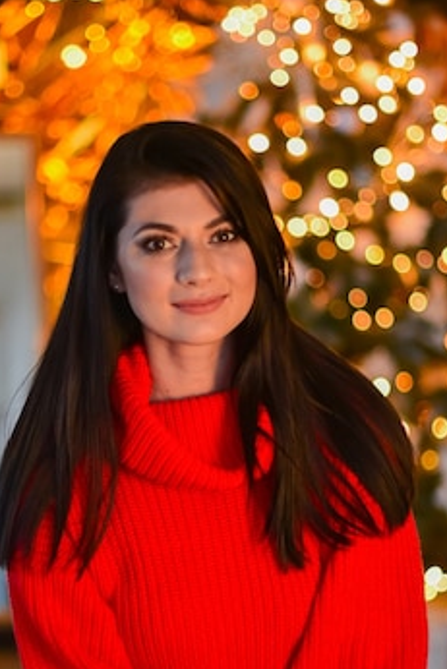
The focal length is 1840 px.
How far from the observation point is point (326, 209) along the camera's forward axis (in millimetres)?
3829

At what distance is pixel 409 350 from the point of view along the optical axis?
3.83 m

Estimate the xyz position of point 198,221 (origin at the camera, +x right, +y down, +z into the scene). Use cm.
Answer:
(-2, -11, 173)

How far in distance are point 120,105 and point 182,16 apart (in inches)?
11.1

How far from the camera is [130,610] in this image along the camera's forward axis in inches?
67.1

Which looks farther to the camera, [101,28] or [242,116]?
[101,28]

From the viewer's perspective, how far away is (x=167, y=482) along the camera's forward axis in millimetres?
1720

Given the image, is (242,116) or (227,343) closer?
(227,343)

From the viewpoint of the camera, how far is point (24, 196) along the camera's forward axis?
4.68m

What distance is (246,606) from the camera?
170cm

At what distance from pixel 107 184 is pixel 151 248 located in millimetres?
74

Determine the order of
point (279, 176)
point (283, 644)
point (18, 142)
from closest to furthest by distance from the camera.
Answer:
point (283, 644) → point (279, 176) → point (18, 142)

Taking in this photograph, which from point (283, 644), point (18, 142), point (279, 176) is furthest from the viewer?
point (18, 142)

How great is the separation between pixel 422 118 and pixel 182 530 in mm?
2399

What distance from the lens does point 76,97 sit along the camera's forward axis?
15.9 feet

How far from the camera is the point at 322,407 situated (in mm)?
1805

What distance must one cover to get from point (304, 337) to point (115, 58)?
313 centimetres

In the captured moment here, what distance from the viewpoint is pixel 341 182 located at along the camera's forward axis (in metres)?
3.84

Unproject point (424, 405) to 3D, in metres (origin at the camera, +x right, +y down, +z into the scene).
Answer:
(0.41, 0.15, 3.79)

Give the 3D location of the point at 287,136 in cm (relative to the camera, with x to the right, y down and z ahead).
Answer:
(13, -42, 389)

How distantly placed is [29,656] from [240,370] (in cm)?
34

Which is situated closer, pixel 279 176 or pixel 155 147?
pixel 155 147

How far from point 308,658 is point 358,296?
7.28 ft
